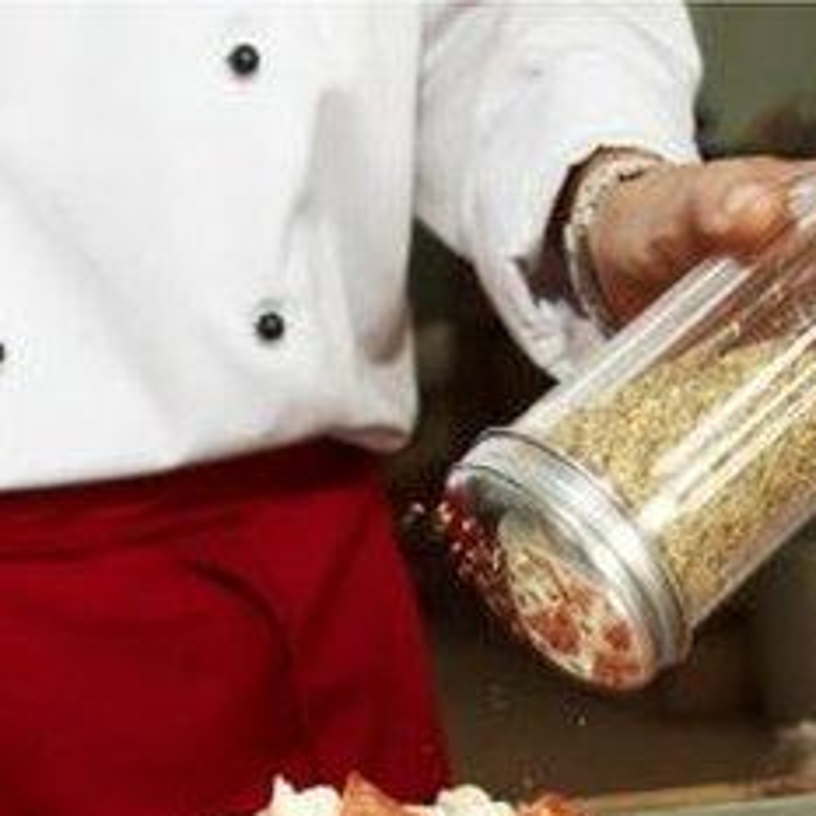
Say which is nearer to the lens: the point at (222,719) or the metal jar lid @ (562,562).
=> the metal jar lid @ (562,562)
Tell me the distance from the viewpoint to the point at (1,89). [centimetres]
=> 109.5 centimeters
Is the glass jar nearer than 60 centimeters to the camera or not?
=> nope
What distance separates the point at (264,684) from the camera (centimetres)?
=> 116.0 centimeters
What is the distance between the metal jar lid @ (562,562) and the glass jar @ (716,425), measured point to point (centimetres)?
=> 6.3 centimeters
